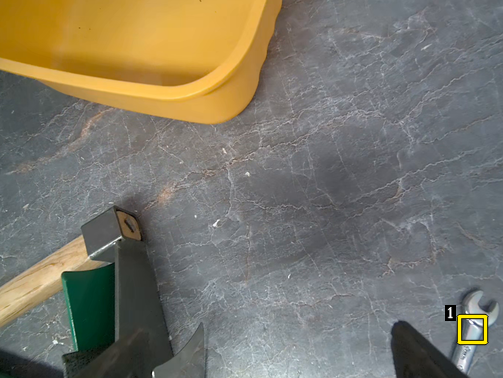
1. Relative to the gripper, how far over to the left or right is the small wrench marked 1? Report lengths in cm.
right: 13.8 cm
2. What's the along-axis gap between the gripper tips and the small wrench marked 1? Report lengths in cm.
about 5.3 cm
